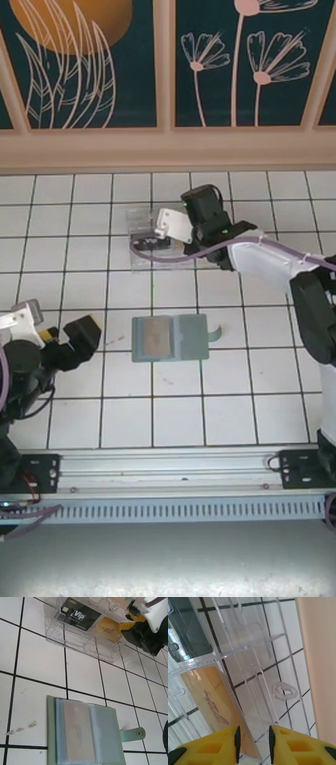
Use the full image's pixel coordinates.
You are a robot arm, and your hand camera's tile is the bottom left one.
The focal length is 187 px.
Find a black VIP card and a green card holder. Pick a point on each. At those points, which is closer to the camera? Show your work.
Black VIP card: pixel (76, 616), depth ≈ 38.2 cm
Green card holder: pixel (109, 732), depth ≈ 34.0 cm
Depths: 34.0 < 38.2
Answer: green card holder
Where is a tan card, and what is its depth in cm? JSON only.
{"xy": [79, 732], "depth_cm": 29.5}
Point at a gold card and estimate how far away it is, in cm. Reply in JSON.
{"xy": [108, 629], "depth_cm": 42.9}
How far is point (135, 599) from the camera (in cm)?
28.5
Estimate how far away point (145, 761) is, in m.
0.37
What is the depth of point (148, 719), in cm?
45.5
